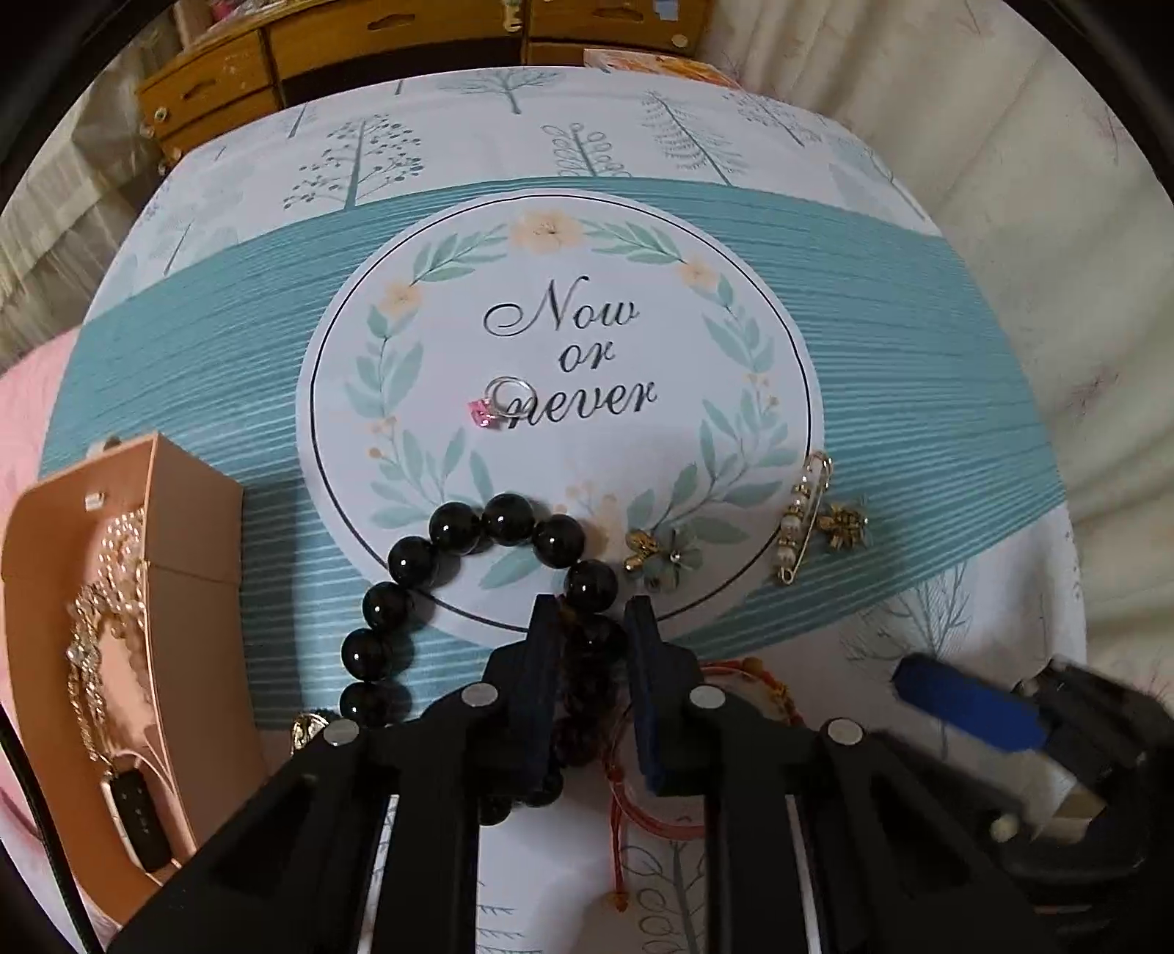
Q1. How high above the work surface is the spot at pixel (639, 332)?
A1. Its height is 0.0 cm.

